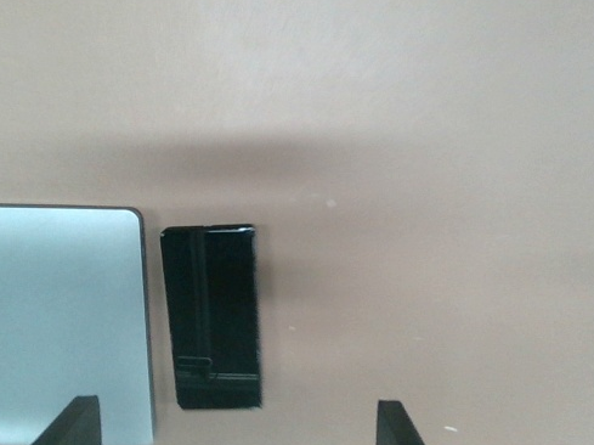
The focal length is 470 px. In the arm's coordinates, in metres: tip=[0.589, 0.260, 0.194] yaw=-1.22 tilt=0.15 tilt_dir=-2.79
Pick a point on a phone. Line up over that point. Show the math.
Phone: pixel (211, 317)
Spot straight below the gripper: (257, 247)
Error right in the picture ~ -0.037 m
Error up in the picture ~ -0.056 m
Picture right, in the arm's axes = (cos(yaw), sin(yaw)) = (cos(-1.22), sin(-1.22)) = (0.344, -0.939)
Picture up, in the arm's axes = (-sin(yaw), cos(yaw)) = (0.939, 0.344)
Move = error right * picture right + error up * picture up = -0.037 * (0.344, -0.939) + (-0.056) * (0.939, 0.344) = (-0.065, 0.015) m
New position = tip + move = (0.589, 0.260) + (-0.065, 0.015) = (0.524, 0.275) m
Length of the move = sqrt((-0.065)**2 + 0.015**2) = 0.067 m
Lined up before moving (within 0.02 m)? 0.067 >= 0.02, so no
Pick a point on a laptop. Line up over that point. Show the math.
Laptop: pixel (17, 322)
Spot straight below the gripper: (257, 247)
Error right in the picture ~ -0.191 m
Error up in the picture ~ -0.056 m
Picture right, in the arm's axes = (cos(yaw), sin(yaw)) = (cos(-1.22), sin(-1.22)) = (0.344, -0.939)
Picture up, in the arm's axes = (-sin(yaw), cos(yaw)) = (0.939, 0.344)
Move = error right * picture right + error up * picture up = -0.191 * (0.344, -0.939) + (-0.056) * (0.939, 0.344) = (-0.118, 0.160) m
New position = tip + move = (0.589, 0.260) + (-0.118, 0.160) = (0.471, 0.420) m
Length of the move = sqrt((-0.118)**2 + 0.160**2) = 0.199 m
Lined up before moving (within 0.02 m)? 0.199 >= 0.02, so no
